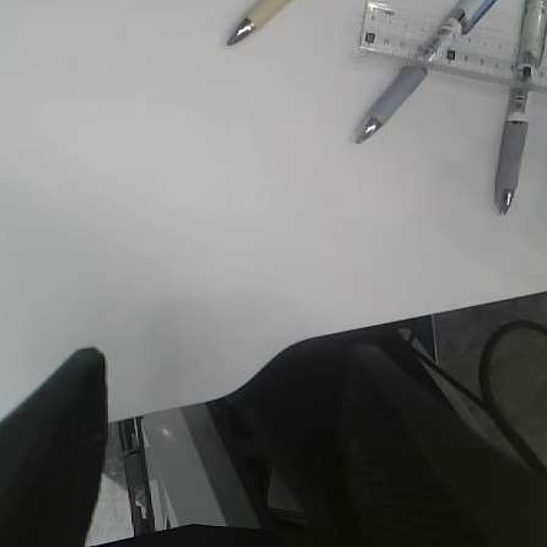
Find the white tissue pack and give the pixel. Not in the image
Is a ruler visible? Yep
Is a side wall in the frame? Nope
